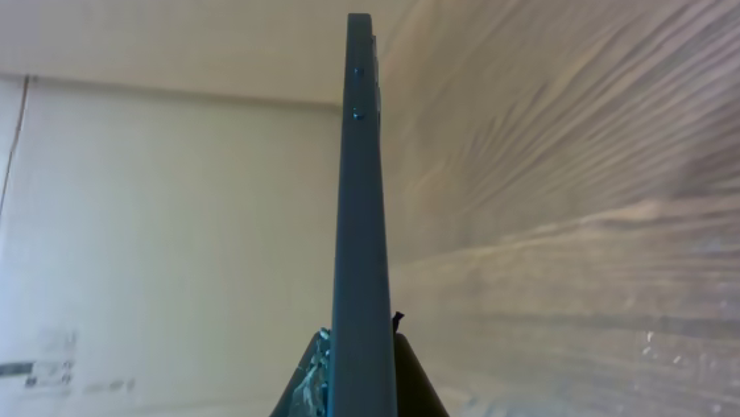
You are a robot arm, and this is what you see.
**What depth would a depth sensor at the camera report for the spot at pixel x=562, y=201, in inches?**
13.5 inches

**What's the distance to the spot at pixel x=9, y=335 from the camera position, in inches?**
29.8 inches

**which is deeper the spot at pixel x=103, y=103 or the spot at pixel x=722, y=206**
The spot at pixel x=103, y=103

